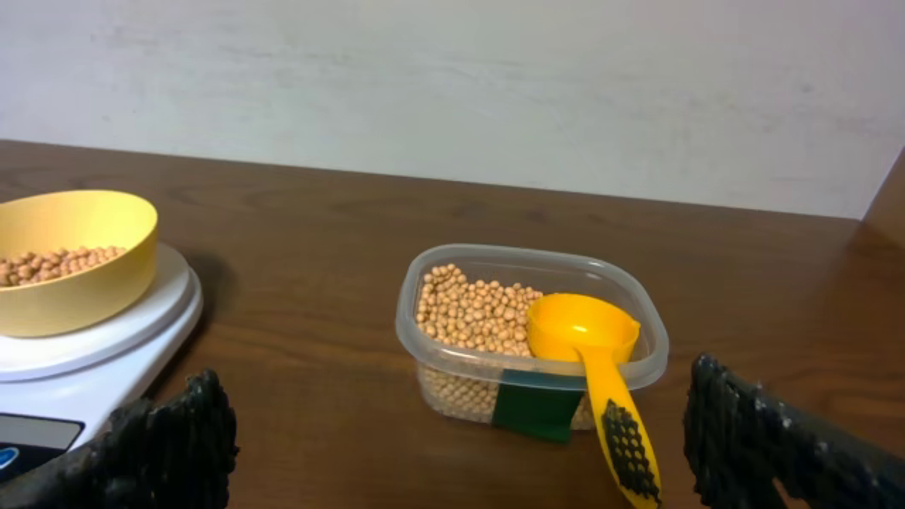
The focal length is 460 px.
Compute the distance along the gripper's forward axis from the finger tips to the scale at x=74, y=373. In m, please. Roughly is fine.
about 0.14 metres
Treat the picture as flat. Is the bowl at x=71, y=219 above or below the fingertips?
above
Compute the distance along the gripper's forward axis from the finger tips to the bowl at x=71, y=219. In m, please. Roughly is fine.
about 0.23 metres
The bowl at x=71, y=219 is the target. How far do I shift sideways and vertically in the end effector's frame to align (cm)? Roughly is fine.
left 27 centimetres, down 4 centimetres
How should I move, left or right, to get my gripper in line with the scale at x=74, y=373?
left
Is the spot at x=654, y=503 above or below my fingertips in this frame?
below
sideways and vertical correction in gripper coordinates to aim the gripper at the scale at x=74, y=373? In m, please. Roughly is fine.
left 0.22 metres, down 0.11 metres
